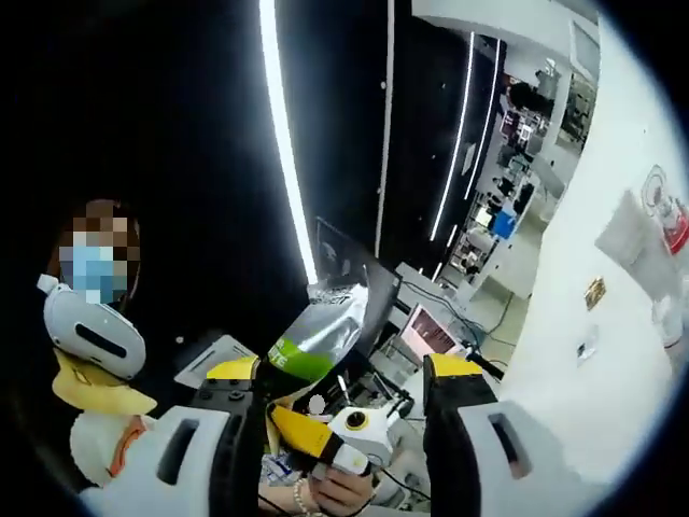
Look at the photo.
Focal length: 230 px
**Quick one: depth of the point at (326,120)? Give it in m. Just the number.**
1.98

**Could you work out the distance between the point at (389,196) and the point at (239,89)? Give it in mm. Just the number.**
2792

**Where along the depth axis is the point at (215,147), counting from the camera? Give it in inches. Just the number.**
57

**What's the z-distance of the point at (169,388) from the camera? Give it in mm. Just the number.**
1999

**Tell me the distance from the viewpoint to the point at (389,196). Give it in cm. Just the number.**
357

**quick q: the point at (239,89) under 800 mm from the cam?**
No.

